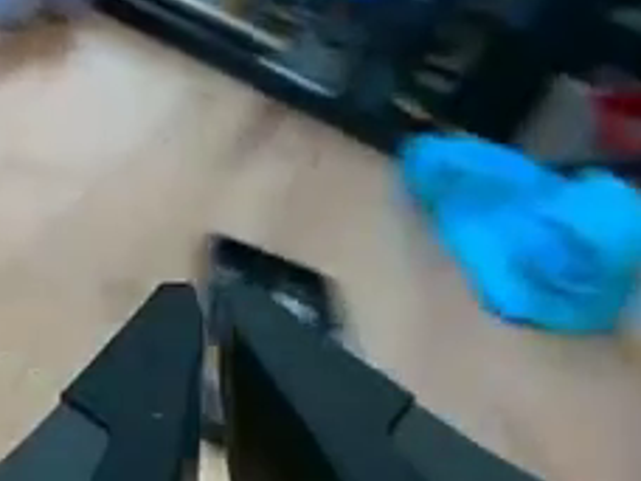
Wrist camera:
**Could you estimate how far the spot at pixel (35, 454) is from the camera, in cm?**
6.5 cm

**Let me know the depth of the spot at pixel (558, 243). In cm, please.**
59.6 cm

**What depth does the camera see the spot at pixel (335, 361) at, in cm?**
8.6 cm

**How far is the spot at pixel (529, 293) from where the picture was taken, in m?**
0.579 m

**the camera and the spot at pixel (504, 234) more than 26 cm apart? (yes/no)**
Yes

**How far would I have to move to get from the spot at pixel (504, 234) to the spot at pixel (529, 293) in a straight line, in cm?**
4.4 cm

